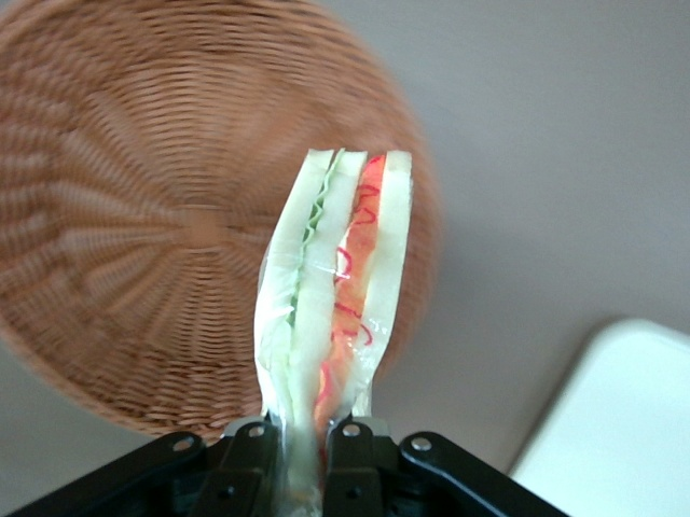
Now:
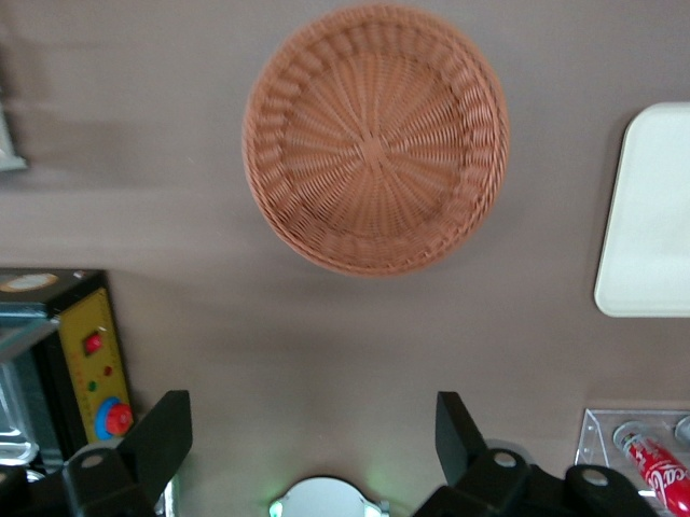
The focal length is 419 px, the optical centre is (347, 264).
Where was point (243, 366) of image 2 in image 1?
out of view
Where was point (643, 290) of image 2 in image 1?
out of view
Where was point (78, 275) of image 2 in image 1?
out of view
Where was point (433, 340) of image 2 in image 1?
out of view
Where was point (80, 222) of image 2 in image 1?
out of view
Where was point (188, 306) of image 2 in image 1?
out of view
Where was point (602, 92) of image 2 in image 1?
[581, 270]
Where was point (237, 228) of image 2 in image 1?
out of view
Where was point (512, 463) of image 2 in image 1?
on the gripper
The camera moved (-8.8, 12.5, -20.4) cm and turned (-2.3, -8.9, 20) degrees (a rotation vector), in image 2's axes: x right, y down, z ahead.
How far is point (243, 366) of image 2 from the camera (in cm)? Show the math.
Same point in image 1: out of view, so can't triangulate
Estimated depth ≈ 62.7 cm
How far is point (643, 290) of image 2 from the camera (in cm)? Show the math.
Same point in image 1: out of view, so can't triangulate
Estimated depth ≈ 55.1 cm
